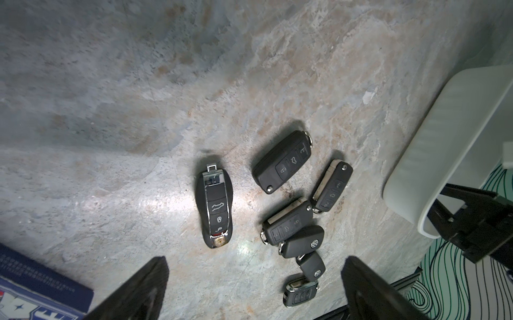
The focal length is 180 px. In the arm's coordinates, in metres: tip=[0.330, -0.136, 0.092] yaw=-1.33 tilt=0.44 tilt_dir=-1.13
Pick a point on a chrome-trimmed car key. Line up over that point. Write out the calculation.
Chrome-trimmed car key: at (339, 172)
Going straight down, the gripper lands at: (220, 199)
Gap right in the image ≈ 0.141 m
Gap up in the image ≈ -0.006 m (measured in the arm's xy plane; from this camera angle, the point appears above the landing spot)
Image right, in the arm's axes = (cos(yaw), sin(yaw)) = (cos(-1.33), sin(-1.33)) = (0.238, -0.971)
Image up, in the arm's axes = (-sin(yaw), cos(yaw)) = (0.971, 0.238)
Move = gap right · image right + gap up · image up = 0.141 · (0.238, -0.971) + (-0.006) · (0.971, 0.238) = (0.028, -0.138) m
Target = tip + move = (0.330, -0.136) + (0.028, -0.138) = (0.358, -0.274) m
Length of the move = √(0.028² + (-0.138)²) = 0.141 m
Lined up to begin with (within 0.02 m)? 0.141 ≥ 0.02, so no
